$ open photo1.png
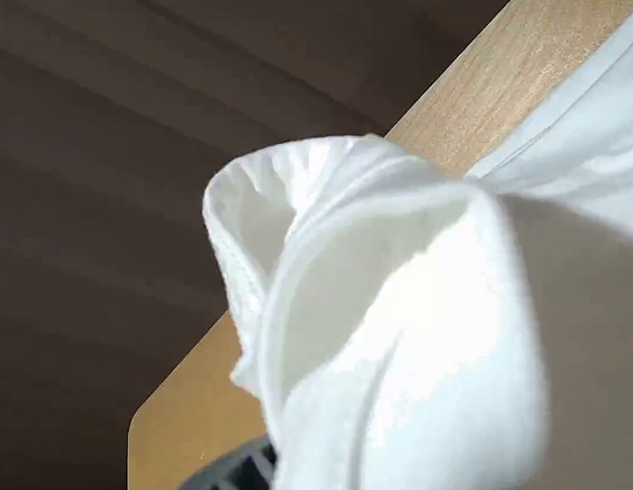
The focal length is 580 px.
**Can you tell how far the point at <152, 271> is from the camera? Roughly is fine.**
1.11 meters

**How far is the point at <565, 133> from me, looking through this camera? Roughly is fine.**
0.20 meters

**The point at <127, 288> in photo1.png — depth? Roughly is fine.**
1.14 meters

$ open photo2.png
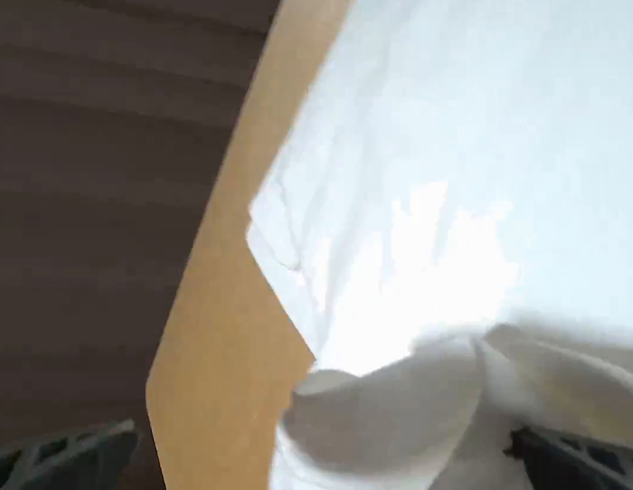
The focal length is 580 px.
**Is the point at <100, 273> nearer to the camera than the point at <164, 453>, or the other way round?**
The point at <164, 453>

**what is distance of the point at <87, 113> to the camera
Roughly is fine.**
0.84 meters

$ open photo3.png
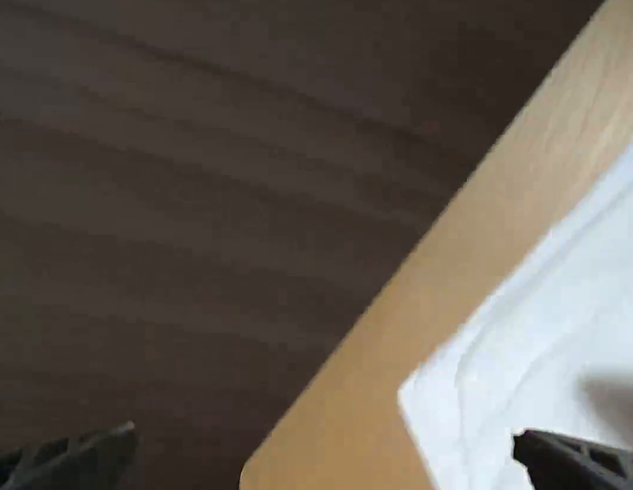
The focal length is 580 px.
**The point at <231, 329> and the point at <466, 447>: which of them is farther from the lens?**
The point at <231, 329>

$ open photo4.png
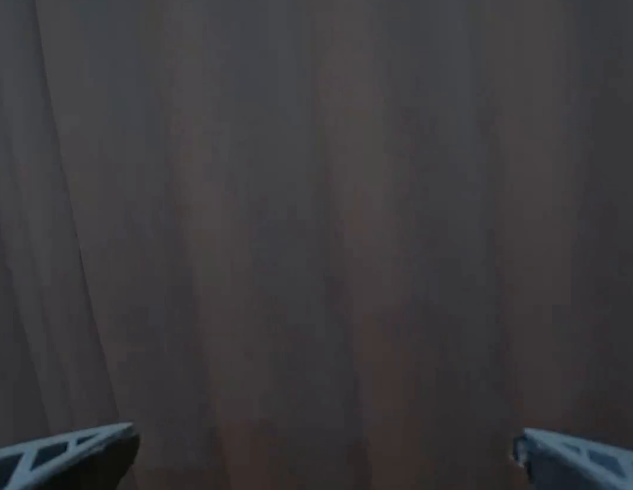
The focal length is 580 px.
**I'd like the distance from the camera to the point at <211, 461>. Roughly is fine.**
0.97 meters

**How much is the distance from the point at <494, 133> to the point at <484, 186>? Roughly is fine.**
0.07 meters

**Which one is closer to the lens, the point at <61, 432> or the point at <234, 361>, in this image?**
The point at <234, 361>

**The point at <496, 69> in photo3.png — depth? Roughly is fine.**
0.87 meters

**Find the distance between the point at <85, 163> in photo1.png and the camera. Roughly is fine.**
0.90 meters

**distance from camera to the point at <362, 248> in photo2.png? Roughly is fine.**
0.21 meters

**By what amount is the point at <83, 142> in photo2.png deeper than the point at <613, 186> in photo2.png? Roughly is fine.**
0.75 meters

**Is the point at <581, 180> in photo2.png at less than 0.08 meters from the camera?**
No

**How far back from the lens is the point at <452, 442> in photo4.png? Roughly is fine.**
0.83 meters

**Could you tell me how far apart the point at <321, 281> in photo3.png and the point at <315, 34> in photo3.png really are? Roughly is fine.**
0.51 meters

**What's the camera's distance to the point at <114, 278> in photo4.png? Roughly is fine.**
0.95 meters

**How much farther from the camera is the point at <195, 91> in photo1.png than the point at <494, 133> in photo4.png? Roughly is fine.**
0.13 meters

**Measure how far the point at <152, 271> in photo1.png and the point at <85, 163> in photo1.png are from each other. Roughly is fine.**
0.28 meters

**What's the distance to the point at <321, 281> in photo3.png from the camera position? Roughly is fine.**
1.14 meters

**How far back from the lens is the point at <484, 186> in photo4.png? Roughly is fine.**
0.73 meters

